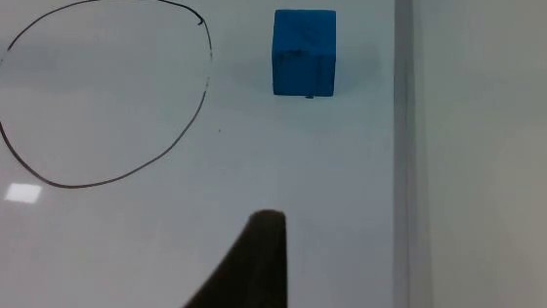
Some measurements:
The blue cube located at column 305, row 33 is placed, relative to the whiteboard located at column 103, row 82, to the right in this shot.
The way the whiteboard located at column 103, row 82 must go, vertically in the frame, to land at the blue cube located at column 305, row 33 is up.
